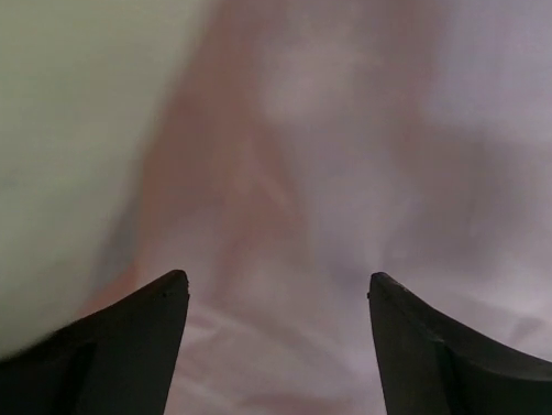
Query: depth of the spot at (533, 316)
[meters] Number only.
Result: 0.168
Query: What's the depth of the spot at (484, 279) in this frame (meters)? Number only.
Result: 0.178
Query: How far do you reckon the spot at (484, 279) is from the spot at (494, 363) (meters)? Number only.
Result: 0.119
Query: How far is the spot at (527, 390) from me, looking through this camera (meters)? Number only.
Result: 0.047
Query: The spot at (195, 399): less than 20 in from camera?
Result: Yes
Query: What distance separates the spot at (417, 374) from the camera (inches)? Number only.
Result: 3.5
